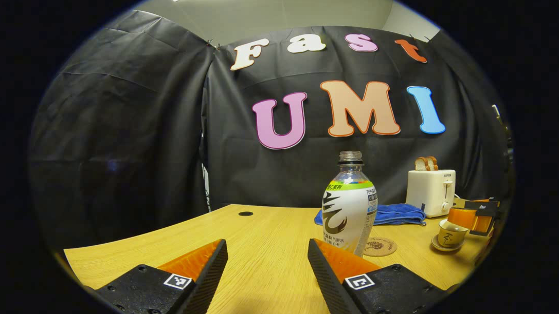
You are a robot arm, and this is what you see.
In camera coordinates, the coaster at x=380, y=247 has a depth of 24.4 cm.
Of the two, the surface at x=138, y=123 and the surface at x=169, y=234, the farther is the surface at x=138, y=123.
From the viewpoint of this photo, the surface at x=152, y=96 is 55.5 cm away.
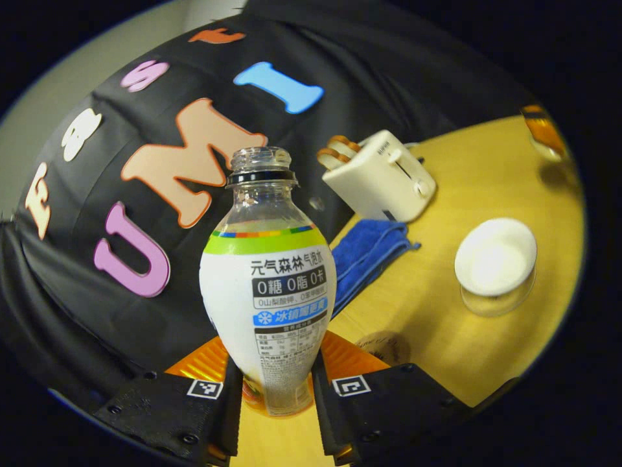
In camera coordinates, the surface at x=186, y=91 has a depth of 40.7 cm.
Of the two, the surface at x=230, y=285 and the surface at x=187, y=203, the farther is the surface at x=187, y=203.
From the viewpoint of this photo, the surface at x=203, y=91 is 42.9 cm away.
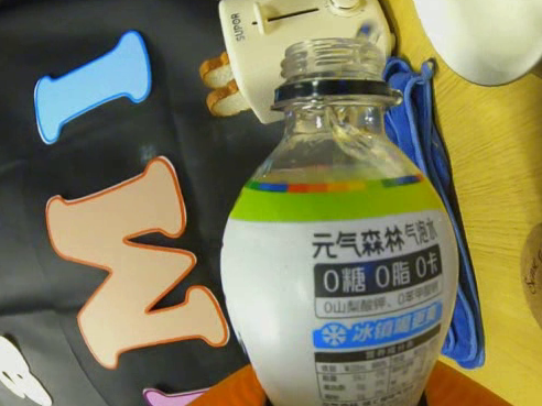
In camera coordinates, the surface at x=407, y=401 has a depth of 7.6 cm.
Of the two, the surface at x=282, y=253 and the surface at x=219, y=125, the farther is the surface at x=219, y=125.
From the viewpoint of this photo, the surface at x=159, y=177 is 54.0 cm away.
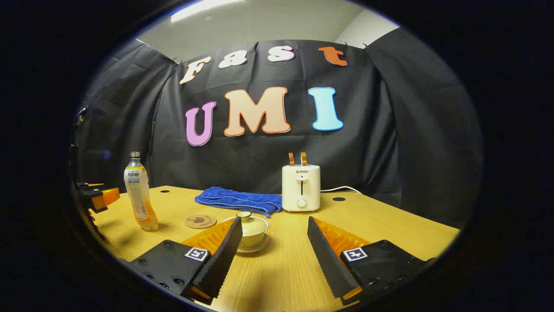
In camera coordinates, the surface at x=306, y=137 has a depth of 73.2 cm.
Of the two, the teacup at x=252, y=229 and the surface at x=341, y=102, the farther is the surface at x=341, y=102.
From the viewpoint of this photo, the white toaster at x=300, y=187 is 43.5 cm away.
